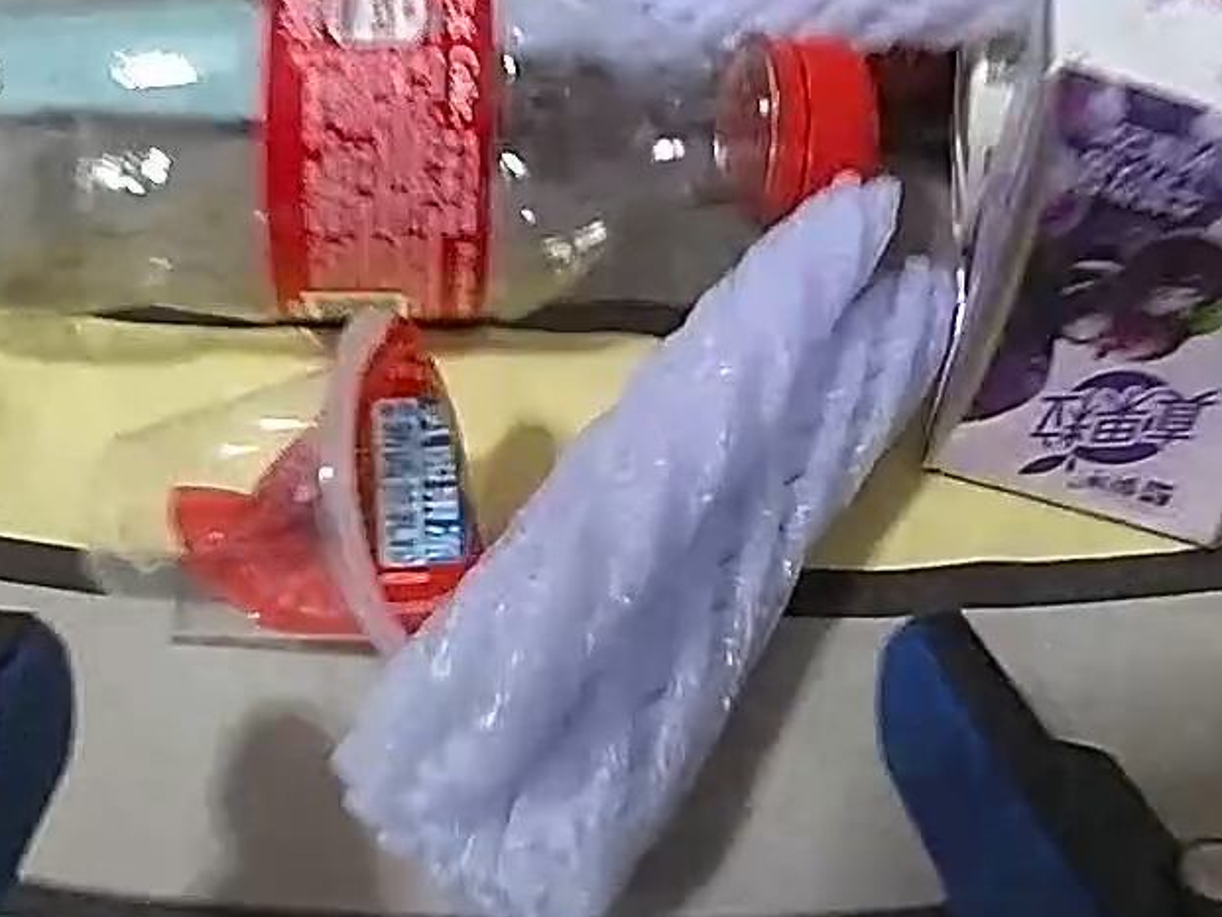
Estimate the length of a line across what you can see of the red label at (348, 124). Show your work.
Physical size ≈ 3.1 cm
Opposite edges: (264, 122), (495, 128)
Size in pixels = √((495 - 264)² + (128 - 122)²) = 231 px
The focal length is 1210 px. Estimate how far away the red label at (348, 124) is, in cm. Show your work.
Distance from the camera = focal length · physical size / size in pixels = 1210 · 3.1 / 231 = 16.2 cm
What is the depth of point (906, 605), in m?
0.15
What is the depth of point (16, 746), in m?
0.10
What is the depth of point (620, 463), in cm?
12.6
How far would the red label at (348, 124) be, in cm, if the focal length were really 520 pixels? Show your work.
Distance from the camera = focal length · physical size / size in pixels = 520 · 3.1 / 231 = 7.0 cm
